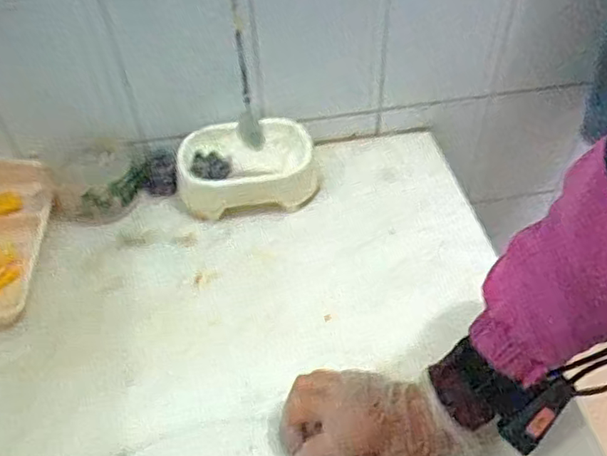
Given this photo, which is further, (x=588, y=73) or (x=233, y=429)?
(x=588, y=73)

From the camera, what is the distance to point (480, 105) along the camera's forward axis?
29.33 inches

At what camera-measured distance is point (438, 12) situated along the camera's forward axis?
0.65m

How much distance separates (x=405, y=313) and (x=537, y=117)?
15.37 inches

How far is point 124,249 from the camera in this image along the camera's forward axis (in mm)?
638

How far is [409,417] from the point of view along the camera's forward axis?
1.439 feet

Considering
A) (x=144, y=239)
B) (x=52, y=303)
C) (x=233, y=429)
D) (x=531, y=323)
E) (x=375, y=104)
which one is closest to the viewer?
(x=531, y=323)

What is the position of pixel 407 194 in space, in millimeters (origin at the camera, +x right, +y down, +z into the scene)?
(125, -41, 684)

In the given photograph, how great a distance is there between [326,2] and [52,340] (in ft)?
1.51

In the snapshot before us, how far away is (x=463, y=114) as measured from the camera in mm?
749

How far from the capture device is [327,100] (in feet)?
2.68

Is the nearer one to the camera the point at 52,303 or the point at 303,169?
the point at 52,303

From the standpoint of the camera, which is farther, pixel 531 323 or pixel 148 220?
pixel 148 220

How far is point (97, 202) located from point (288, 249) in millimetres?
224

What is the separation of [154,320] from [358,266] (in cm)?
22.2

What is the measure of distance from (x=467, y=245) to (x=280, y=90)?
0.33 metres

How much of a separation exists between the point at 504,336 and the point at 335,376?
0.464 ft

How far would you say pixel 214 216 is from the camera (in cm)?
65.8

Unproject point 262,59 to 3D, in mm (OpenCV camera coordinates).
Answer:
(-51, -210, 706)

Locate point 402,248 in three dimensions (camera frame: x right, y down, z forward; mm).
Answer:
(110, 23, 629)

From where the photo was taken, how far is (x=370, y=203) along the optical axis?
2.224 feet

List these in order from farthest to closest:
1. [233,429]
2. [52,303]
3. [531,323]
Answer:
[52,303]
[233,429]
[531,323]

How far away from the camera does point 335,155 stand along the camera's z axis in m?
0.72
